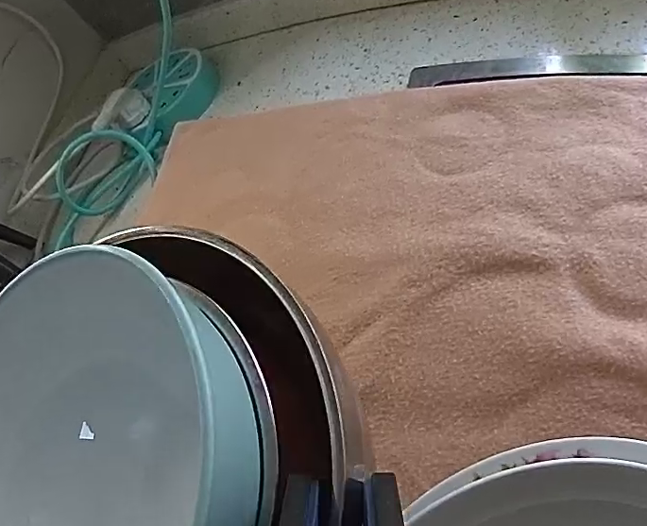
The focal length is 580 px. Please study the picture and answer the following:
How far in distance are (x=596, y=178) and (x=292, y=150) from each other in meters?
0.20

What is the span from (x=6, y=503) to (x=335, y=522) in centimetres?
10.0

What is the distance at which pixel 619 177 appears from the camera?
27.7 cm

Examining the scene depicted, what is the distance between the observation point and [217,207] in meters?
0.40

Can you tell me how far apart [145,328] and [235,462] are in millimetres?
47

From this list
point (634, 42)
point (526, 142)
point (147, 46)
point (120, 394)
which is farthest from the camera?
point (147, 46)

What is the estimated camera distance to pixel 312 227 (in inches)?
13.88

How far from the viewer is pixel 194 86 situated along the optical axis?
52.9 centimetres

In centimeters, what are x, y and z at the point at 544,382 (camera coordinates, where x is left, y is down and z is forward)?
(-9.9, 5.2, 24.3)

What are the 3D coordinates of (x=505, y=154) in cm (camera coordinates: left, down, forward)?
(-10.3, -6.4, 31.9)

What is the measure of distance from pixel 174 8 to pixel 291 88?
0.20 m

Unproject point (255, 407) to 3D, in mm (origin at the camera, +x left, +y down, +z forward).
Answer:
(14, 30, 119)

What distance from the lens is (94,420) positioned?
14.6cm

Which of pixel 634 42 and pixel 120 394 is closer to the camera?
pixel 120 394

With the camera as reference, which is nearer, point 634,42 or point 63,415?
point 63,415

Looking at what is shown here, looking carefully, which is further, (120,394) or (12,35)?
(12,35)

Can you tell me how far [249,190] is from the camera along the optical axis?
39.6cm

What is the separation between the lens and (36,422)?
149mm

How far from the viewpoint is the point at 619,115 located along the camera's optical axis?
0.979ft

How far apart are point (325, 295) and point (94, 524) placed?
0.20 m

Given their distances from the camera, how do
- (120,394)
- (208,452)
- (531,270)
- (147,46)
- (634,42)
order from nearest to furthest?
(208,452) < (120,394) < (531,270) < (634,42) < (147,46)

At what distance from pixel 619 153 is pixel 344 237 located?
163 millimetres

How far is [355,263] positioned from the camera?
322mm
